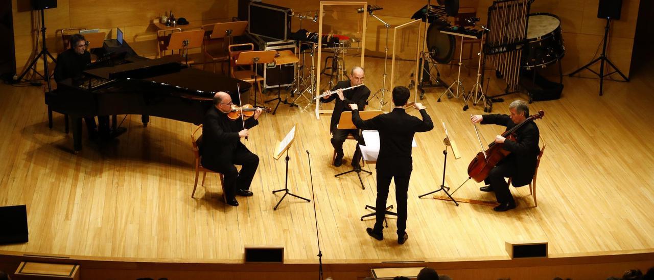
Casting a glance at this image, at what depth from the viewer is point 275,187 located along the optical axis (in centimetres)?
715

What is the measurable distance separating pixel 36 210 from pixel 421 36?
564 centimetres

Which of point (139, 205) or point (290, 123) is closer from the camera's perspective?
point (139, 205)

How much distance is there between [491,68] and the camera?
10539 mm

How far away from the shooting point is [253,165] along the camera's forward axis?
22.1ft

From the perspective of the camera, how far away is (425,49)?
32.1 feet

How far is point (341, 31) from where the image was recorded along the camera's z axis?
8.91m

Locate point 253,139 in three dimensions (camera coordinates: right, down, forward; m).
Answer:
(-0.84, 0.00, 8.23)

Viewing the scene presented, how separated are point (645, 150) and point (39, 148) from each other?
667cm

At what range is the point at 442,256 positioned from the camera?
602 cm

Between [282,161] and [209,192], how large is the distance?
103 centimetres

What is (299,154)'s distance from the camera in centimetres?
791

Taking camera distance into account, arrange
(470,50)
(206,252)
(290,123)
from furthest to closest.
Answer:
(470,50) > (290,123) > (206,252)

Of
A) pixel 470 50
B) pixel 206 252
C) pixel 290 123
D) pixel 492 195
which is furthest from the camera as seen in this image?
pixel 470 50

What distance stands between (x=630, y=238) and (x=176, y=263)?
395 cm

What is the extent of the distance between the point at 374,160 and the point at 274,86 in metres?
3.35

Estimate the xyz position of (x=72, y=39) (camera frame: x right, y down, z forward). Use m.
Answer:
(-2.79, -1.10, 7.88)

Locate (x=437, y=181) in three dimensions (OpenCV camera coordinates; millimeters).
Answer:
(1131, 423, 7379)

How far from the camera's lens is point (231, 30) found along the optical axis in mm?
9938

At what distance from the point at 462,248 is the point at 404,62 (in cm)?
371

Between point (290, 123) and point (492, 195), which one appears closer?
point (492, 195)

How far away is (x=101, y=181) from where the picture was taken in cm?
709

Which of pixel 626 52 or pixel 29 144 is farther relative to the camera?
pixel 626 52
